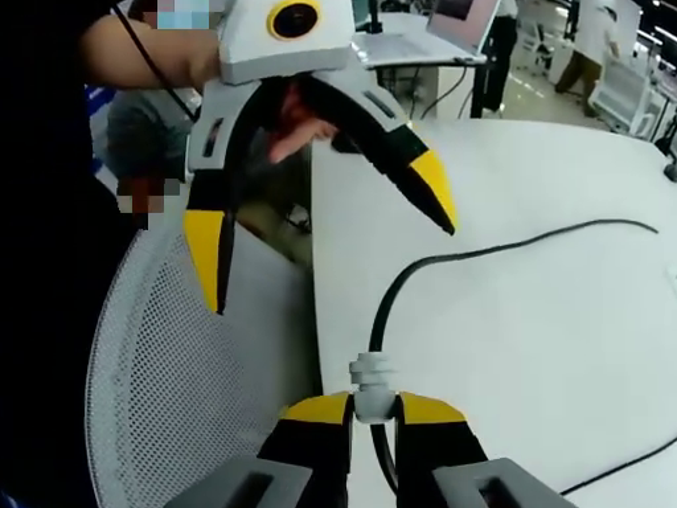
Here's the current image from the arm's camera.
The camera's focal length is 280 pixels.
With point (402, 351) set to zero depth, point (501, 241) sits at two inches.
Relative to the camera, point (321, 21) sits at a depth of four inches.
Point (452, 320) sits ten inches from the camera.
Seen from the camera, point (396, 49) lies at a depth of eighteen inches.
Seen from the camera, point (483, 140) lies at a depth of eighteen inches.
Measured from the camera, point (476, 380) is nine inches away.
